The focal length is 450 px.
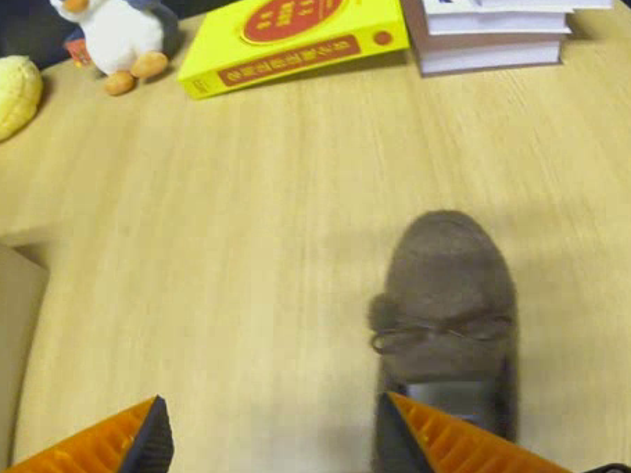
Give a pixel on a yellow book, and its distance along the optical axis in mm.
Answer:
(293, 31), 448 mm

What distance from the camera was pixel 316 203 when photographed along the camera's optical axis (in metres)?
0.385

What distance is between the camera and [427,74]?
0.430 meters

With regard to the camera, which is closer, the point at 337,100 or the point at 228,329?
the point at 228,329

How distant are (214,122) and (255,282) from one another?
232mm

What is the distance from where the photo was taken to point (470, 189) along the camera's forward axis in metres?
0.352

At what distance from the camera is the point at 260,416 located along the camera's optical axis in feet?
0.960

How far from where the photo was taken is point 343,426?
0.276m

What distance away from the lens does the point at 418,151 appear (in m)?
0.386

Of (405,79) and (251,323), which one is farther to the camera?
(405,79)

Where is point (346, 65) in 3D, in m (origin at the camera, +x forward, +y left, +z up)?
(0.474, -0.038, 0.216)

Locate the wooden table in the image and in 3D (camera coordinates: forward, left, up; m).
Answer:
(251,232), at (0.385, 0.054, 0.004)

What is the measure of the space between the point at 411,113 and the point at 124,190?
12.34 inches

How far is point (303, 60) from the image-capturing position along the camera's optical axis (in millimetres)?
448

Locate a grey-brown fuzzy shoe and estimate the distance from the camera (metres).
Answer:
[448,308], 0.235 metres

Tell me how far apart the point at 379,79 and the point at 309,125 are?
97mm

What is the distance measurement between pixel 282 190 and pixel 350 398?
0.213 metres

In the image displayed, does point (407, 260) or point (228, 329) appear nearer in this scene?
point (407, 260)

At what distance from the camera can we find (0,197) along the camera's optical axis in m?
0.535

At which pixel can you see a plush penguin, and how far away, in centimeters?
(113, 27), 50.4 centimeters

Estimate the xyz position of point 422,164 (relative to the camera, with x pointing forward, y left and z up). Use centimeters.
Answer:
(37.8, -9.2, 7.0)
